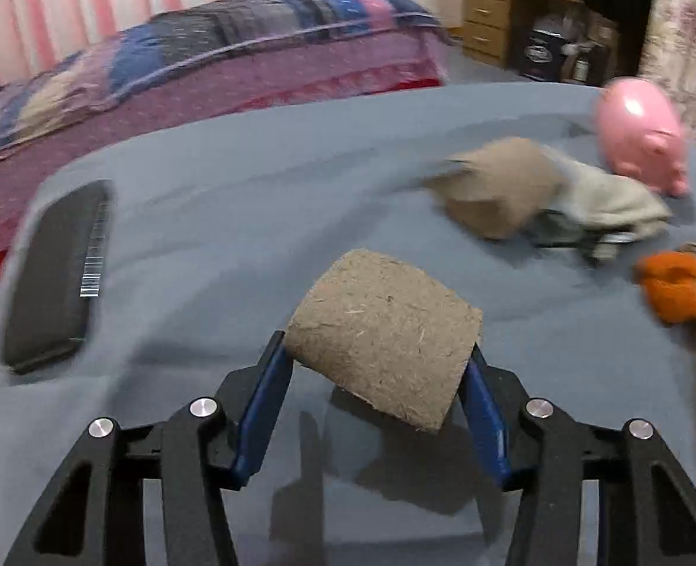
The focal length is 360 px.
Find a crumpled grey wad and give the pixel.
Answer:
(605, 199)

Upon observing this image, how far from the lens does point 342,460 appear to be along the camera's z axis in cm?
12.3

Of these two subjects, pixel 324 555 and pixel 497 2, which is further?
pixel 497 2

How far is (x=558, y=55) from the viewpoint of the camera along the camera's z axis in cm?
150.6

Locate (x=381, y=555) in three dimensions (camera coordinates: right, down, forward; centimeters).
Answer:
(0.9, 9.4, 9.8)

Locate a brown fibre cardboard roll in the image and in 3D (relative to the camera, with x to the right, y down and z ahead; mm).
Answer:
[387, 334], at (11, 15, 104)

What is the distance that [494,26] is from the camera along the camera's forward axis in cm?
169.5

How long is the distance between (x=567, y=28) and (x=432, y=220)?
222.5 cm

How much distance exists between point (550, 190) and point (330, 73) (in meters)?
0.949

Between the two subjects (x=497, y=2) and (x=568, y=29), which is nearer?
(x=568, y=29)

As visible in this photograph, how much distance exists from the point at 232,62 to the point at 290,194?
2.655ft

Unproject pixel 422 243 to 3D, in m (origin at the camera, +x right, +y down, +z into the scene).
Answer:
(0.039, -0.021, 0.188)

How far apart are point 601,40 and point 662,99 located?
181.0cm

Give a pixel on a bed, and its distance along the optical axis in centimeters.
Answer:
[193, 63], 73.8 centimeters

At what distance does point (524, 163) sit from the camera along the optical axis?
173 millimetres

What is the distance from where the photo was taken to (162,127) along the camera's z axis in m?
0.805

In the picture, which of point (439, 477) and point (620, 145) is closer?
point (439, 477)

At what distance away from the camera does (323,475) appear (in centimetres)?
11.9

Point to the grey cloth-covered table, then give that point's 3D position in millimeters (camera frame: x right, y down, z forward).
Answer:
(229, 227), at (-69, -31, 203)

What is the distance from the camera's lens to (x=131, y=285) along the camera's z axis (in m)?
0.183

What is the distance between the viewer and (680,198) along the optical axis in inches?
7.64
